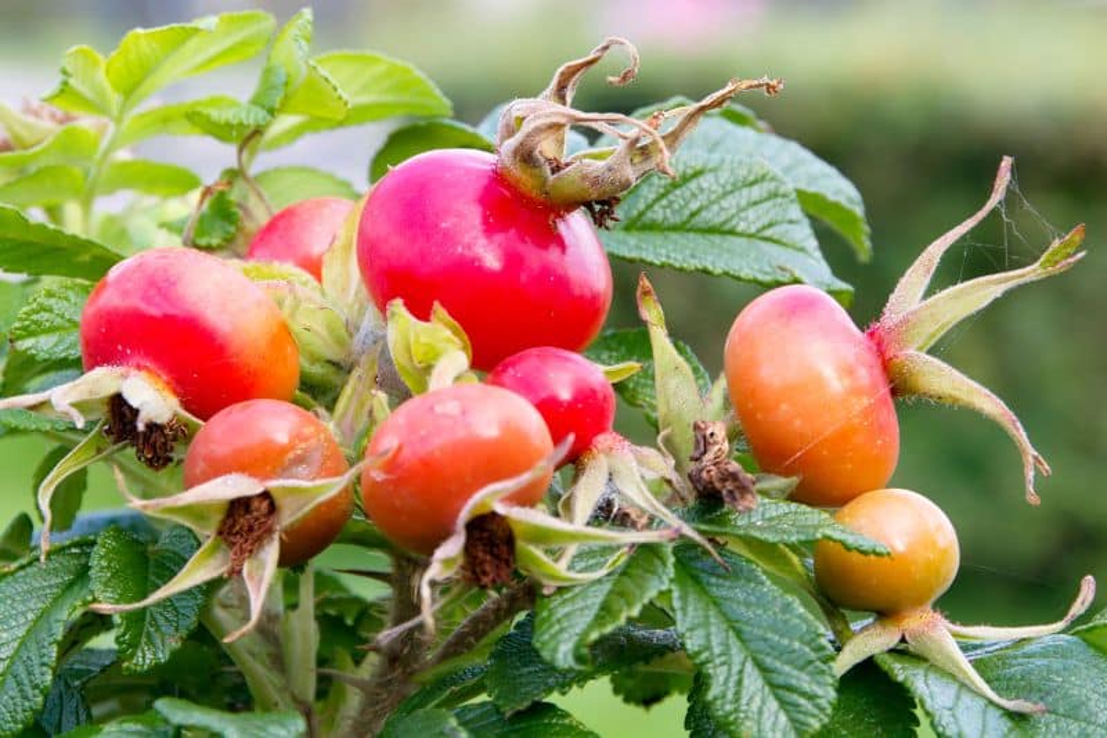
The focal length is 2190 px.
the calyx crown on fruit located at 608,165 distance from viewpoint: 21.6 centimetres
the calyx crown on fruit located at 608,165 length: 2.9 centimetres
